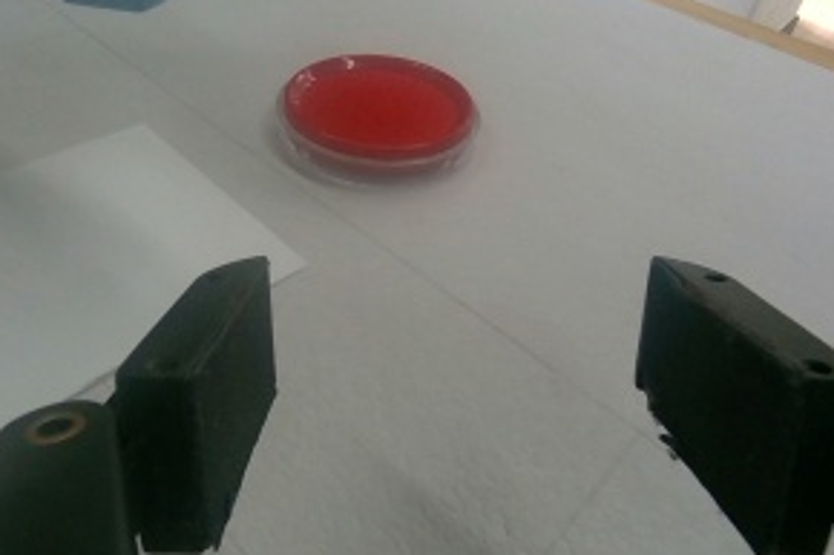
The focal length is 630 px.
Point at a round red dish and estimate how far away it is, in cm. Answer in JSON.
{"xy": [378, 116], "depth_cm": 24.1}
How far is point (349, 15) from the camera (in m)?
0.34
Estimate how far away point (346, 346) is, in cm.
17.4
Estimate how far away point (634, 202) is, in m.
0.24
